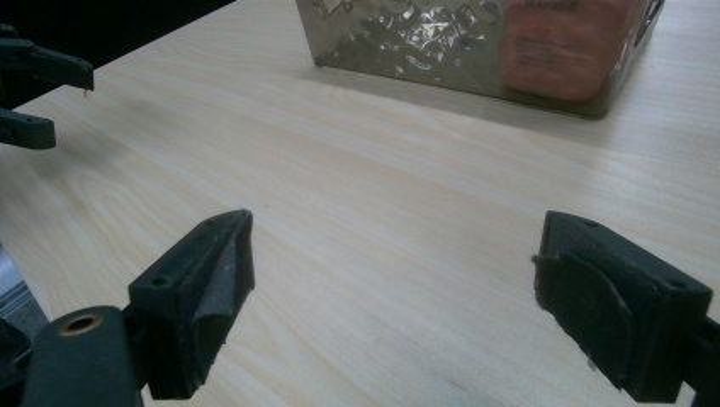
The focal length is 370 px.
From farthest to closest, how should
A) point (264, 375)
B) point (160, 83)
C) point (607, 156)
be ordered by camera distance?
1. point (160, 83)
2. point (607, 156)
3. point (264, 375)

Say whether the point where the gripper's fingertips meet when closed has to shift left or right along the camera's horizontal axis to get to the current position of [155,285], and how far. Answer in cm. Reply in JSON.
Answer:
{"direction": "left", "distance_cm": 4.4}

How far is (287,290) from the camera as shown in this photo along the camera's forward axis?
0.19 m

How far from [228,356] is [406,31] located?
24.0 centimetres

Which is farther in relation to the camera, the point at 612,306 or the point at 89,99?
the point at 89,99

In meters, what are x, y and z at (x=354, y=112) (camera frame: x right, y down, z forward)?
(-0.004, -0.072, 0.292)

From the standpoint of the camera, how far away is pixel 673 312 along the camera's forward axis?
6.3 centimetres

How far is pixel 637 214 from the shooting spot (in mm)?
181

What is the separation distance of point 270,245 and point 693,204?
21.8 centimetres

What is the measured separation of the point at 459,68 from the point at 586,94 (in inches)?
3.28

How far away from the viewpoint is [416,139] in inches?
9.98

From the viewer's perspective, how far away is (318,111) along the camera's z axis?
303 millimetres

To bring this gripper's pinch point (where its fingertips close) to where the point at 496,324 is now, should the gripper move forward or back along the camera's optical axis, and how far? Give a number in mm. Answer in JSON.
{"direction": "forward", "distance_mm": 44}

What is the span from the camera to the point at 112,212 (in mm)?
258

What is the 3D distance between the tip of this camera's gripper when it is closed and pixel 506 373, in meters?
0.08

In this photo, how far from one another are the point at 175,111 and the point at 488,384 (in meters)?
0.34

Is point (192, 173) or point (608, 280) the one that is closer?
point (608, 280)

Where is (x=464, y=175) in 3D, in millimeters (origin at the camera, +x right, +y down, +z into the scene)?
(63, -17, 221)

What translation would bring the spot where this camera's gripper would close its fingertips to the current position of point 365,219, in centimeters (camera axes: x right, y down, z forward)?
(-0.5, 0.3, 9.9)

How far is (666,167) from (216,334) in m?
0.24

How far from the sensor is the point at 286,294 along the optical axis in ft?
0.61

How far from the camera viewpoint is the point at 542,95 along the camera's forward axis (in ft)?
0.80

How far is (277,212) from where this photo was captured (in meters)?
0.23

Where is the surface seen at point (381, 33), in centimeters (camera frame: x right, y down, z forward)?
(1.7, -13.2, 28.4)

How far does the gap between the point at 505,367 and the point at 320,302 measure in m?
0.09

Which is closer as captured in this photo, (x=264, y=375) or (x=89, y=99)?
(x=264, y=375)

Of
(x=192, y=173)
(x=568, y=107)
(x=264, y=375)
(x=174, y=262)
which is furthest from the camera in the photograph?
(x=192, y=173)
